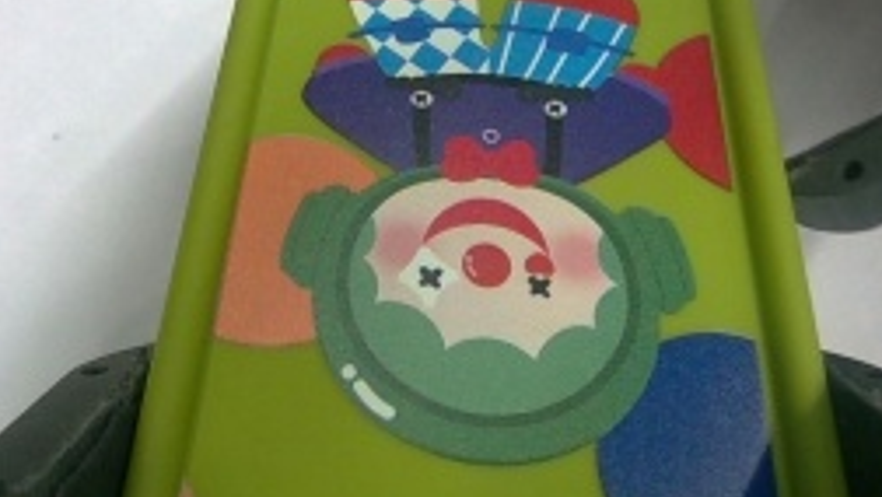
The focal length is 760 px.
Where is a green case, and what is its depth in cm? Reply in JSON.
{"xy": [488, 491], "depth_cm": 7.1}
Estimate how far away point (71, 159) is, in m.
0.163
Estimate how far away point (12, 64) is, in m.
0.170
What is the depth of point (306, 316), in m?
0.078
